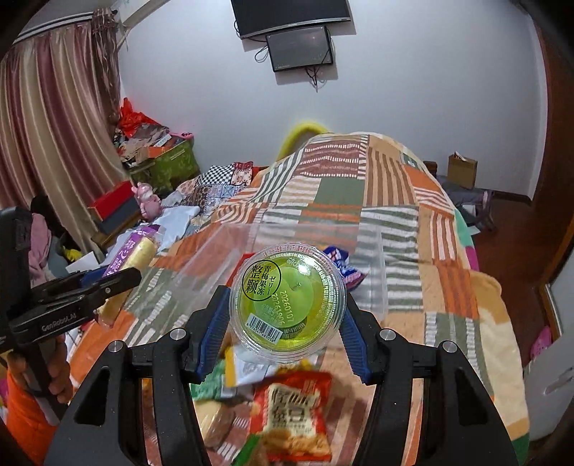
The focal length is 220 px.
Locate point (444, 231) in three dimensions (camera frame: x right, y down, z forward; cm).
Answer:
(34.2, -1.3, 37.1)

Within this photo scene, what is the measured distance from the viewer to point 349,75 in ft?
3.616

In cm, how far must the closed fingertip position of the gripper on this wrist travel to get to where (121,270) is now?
14.5

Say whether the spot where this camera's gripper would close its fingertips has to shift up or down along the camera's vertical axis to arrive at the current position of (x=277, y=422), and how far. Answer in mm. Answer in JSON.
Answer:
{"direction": "down", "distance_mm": 133}

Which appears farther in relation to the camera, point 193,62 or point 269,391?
point 193,62

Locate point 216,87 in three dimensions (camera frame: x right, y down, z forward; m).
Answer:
(-0.485, -1.143, 1.354)

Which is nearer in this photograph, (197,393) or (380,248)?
(197,393)

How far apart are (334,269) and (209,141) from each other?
1891mm

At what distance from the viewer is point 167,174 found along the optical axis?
1.466 meters

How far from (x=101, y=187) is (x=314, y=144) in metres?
1.690

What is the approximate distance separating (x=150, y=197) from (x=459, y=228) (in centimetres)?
126.2

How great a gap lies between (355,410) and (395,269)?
21.8cm

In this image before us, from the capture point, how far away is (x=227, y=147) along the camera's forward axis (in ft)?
5.512

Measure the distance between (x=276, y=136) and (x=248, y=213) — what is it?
1.250 meters

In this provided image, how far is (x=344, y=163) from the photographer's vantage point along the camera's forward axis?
56.1 cm

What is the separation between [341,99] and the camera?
4.045ft

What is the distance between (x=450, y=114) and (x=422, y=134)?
0.290 meters

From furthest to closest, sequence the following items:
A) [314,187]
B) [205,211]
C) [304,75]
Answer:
[304,75] > [205,211] > [314,187]

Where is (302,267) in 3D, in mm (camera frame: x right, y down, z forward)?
(10, 14, 103)

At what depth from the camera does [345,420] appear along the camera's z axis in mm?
156

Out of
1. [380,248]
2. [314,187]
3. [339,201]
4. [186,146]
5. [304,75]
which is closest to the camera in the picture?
[380,248]

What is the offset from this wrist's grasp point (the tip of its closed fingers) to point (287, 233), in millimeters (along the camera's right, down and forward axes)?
(10, -44, 225)

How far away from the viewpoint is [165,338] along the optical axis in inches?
2.74

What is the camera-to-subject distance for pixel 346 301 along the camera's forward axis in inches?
3.66

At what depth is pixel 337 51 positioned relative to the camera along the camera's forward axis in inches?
39.61

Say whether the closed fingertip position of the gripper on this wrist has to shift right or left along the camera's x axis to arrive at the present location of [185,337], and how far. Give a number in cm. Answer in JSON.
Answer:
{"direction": "left", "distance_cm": 3.7}

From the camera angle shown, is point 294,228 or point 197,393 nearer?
point 197,393
